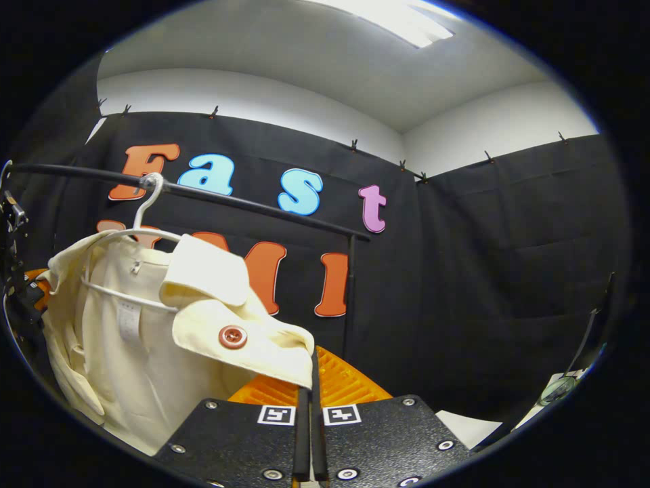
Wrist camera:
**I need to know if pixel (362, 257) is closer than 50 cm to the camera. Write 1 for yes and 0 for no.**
0

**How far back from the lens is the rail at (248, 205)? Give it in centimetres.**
34.6 cm

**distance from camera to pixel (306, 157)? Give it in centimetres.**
103.2 cm

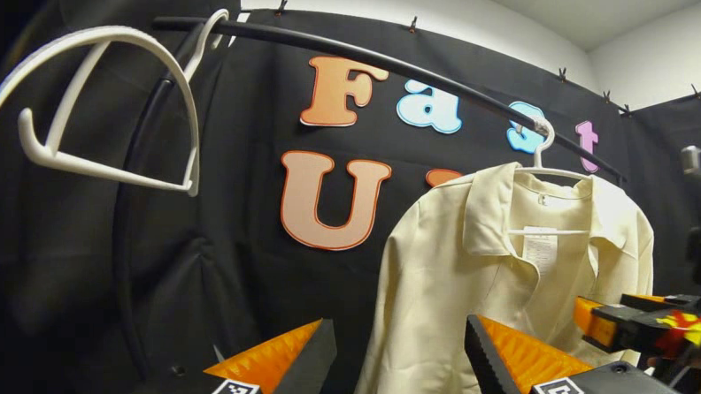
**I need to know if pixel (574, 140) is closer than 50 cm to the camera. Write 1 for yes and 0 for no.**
0

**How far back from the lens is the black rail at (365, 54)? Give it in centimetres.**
25.8 cm

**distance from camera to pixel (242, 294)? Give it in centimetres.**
82.3 cm

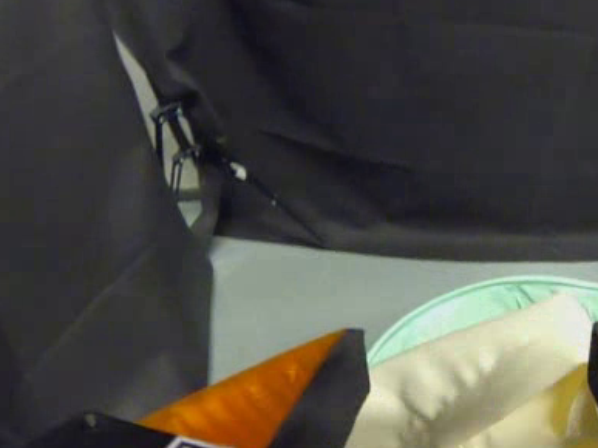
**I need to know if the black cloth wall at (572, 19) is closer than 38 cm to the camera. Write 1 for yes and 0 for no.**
0

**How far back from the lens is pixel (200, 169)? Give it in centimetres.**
94.6 cm

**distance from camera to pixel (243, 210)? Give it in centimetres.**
101.4 cm

